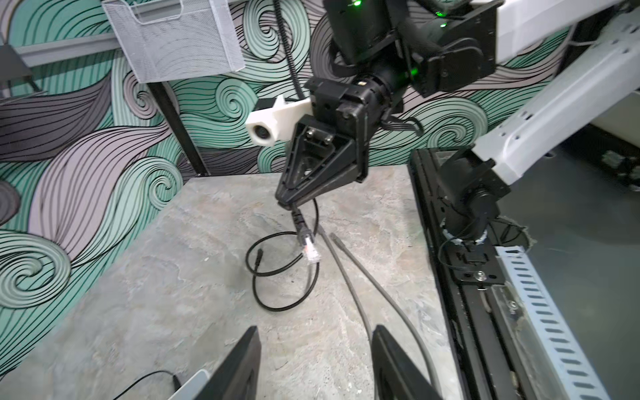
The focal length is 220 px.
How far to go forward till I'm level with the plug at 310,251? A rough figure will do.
Approximately 8 cm.
